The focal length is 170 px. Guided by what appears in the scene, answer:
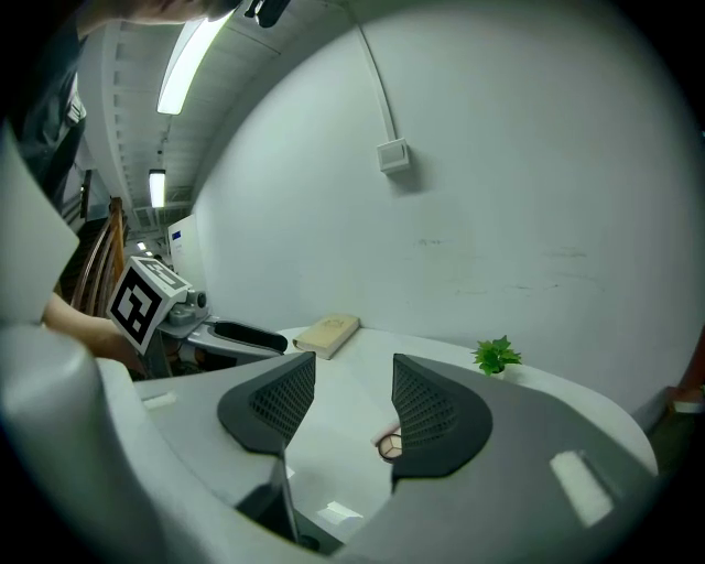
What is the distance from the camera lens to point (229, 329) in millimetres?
179

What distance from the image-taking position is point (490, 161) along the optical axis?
31.2 centimetres

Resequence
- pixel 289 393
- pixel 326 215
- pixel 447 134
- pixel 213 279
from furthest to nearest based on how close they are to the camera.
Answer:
pixel 213 279
pixel 326 215
pixel 447 134
pixel 289 393

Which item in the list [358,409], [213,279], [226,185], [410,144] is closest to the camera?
[358,409]

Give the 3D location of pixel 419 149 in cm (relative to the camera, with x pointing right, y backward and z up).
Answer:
(19.4, -40.2, 37.8)

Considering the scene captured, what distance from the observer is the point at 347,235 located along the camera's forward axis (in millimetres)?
602

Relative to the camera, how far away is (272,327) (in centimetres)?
110.8

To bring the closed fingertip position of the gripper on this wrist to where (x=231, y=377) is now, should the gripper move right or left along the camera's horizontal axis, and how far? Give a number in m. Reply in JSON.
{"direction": "left", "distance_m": 0.044}

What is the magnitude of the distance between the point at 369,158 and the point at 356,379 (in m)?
0.67

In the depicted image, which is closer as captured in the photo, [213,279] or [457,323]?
[457,323]

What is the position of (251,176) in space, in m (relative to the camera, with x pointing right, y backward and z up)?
(-0.649, -0.872, 0.641)

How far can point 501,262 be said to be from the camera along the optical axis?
0.36m

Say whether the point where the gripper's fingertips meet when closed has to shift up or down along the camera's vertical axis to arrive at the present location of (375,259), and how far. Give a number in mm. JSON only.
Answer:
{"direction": "up", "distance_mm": 114}

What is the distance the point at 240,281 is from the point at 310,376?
1.50 meters

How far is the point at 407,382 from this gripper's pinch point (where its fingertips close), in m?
0.04

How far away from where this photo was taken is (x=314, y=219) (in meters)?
0.67

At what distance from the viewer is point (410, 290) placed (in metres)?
0.52

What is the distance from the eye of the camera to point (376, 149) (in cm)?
46.5

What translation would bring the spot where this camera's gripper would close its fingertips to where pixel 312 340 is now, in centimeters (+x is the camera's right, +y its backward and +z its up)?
(-12.9, -41.6, -15.9)

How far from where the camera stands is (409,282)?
52.0cm

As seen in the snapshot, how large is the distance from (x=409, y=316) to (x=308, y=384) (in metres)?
0.51

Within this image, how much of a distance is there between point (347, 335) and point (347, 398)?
25.8 centimetres

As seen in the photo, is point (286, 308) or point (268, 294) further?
point (268, 294)

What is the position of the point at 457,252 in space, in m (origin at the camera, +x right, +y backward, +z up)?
(0.295, -0.423, 0.068)

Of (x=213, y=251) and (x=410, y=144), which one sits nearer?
(x=410, y=144)

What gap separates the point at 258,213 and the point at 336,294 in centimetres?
71.7

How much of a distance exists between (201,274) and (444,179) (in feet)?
11.19
